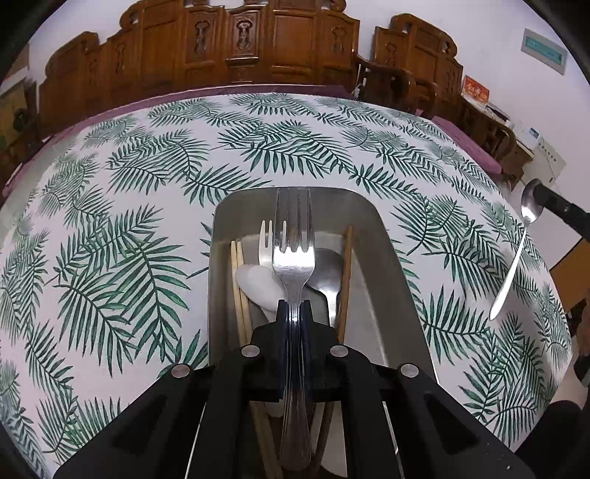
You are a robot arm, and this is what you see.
Query: Find the depth of pixel x=114, y=187.
Options: 0.235 m | 0.111 m
Result: 0.235 m
Query: Is it pixel x=387, y=86 or pixel x=292, y=298 that's farther from the camera?
Options: pixel x=292, y=298 | pixel x=387, y=86
Result: pixel x=387, y=86
Query: Check whether the distance from the camera to pixel x=165, y=159 is below 0.49 m.
Options: No | Yes
Result: Yes
Query: How far back from the lens is pixel x=371, y=189?
Options: 0.273 m | 0.523 m
Result: 0.273 m
